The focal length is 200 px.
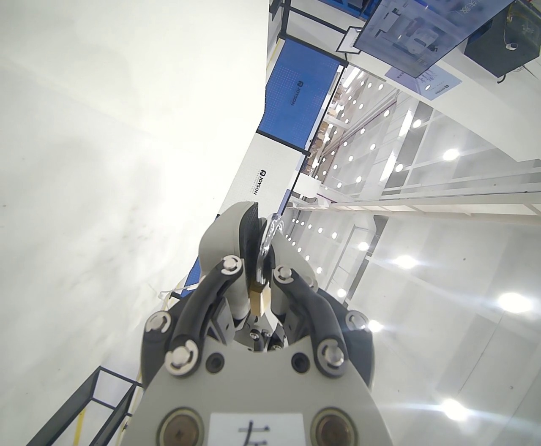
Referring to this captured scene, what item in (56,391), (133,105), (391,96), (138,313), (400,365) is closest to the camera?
(133,105)

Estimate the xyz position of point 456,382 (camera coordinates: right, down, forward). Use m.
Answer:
(3.255, 2.667, 3.020)

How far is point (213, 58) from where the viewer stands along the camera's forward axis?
0.202 meters

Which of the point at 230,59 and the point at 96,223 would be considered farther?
the point at 230,59

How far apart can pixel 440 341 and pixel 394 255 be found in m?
1.910

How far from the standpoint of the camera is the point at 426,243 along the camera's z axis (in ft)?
13.522

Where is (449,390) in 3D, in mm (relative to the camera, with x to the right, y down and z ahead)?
(3194, 2858, 3060)

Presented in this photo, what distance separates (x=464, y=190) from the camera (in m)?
3.461

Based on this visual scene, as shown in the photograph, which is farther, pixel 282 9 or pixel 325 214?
pixel 325 214

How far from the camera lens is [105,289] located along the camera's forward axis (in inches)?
7.97

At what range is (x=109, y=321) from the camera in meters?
0.250

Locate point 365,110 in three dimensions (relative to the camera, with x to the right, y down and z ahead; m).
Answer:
(2.880, -3.152, 5.500)

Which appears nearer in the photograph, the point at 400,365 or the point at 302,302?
the point at 302,302

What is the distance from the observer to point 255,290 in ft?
0.393

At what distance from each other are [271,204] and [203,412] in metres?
3.044

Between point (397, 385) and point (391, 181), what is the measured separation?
4.494 m

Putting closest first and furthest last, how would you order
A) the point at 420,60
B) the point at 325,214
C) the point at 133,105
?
the point at 133,105
the point at 420,60
the point at 325,214

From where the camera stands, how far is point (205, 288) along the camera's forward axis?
84 millimetres

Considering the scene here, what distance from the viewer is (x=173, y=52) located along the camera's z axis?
0.475 ft

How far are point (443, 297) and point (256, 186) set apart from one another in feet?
13.204

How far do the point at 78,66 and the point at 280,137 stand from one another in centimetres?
314.8

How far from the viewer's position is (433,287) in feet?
12.418

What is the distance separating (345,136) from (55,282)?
24.864ft
